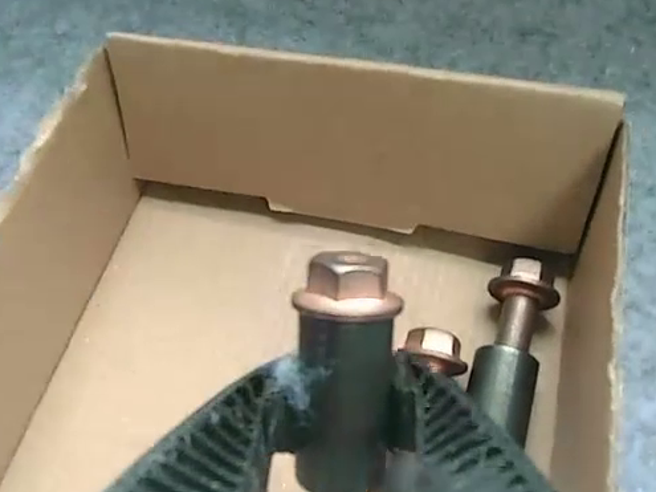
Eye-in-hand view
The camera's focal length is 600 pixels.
Could you estimate how far the black sleeve at 342,402 is from the camera?
A) 2.0 inches
B) 4.3 inches
C) 0.9 inches
D) 0.4 inches
Answer:
B) 4.3 inches
Could you estimate how far the cardboard box at 357,137 is from the camera?
A) 17.4 inches
B) 6.9 inches
C) 27.8 inches
D) 11.0 inches
Answer:
B) 6.9 inches
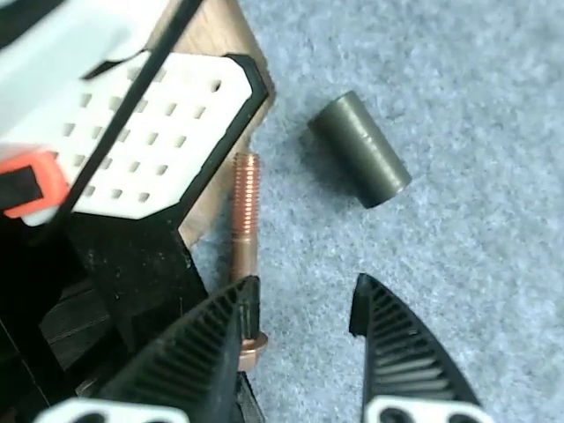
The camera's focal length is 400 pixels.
Could you estimate how far the grey desk at 467,98 is from the camera?
A) 2.5 inches
B) 10.2 inches
C) 5.0 inches
D) 20.6 inches
Answer:
C) 5.0 inches
Could you estimate how far the dark sleeve at 360,150 is from the camera?
A) 8.9 inches
B) 4.7 inches
Answer:
B) 4.7 inches
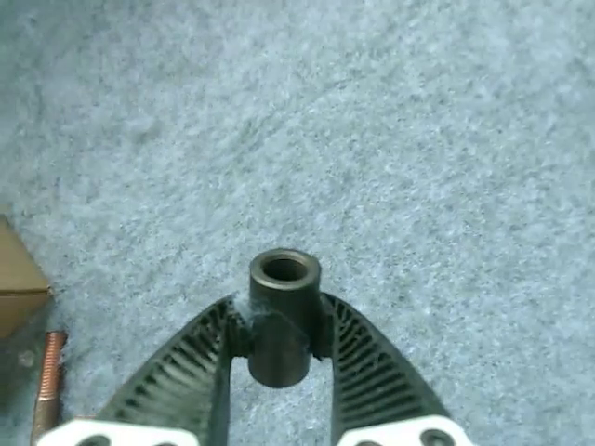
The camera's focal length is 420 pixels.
Could you estimate how far the bolt at 46,385 is from the camera?
A) 13.4 inches
B) 7.6 inches
C) 23.7 inches
D) 4.3 inches
Answer:
B) 7.6 inches
Could you estimate how far the spot at pixel 437,429 is from the camera?
A) 2.0 inches
B) 3.0 inches
Answer:
B) 3.0 inches
